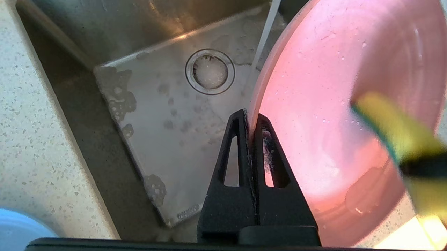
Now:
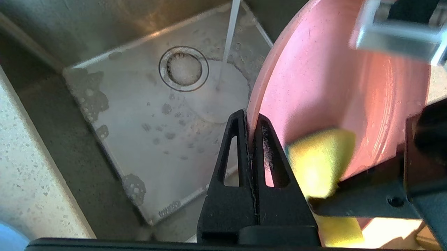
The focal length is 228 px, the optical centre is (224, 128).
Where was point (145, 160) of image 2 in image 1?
[167, 161]
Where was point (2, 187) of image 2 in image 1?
[38, 183]
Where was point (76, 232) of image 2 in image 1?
[103, 234]
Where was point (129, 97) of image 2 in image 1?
[155, 98]
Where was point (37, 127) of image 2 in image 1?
[71, 126]
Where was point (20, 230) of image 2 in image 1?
[52, 227]
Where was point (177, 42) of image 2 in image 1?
[205, 44]
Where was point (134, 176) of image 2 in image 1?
[156, 177]
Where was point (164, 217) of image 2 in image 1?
[183, 219]
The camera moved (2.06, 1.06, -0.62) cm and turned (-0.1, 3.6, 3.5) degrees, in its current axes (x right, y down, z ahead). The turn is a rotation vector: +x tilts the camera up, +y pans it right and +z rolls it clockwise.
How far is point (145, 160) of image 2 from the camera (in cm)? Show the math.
In image 1: (167, 161)
Lens distortion: small
With the camera's turn undone = (167, 161) rotated by (0.1, -3.6, -3.5) degrees = (154, 165)
Parallax in x = 154 - 145 = 9 px, too small to triangulate
Estimated depth ≈ 47.7 cm
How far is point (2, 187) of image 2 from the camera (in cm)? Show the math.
In image 1: (38, 183)
Lens distortion: small
With the camera's turn undone = (38, 183) rotated by (0.1, -3.6, -3.5) degrees = (17, 198)
Parallax in x = 17 - 2 = 15 px
Pixels from centre = 17 - 224 = -207 px
Depth = (focal length · move right - pixels from centre · move ahead) / parallax = (228 · 2.06 - (-207) · (-0.62)) / 15 = (469.68 - 128.34) / 15 = 341.34 / 15 = 22.8 cm
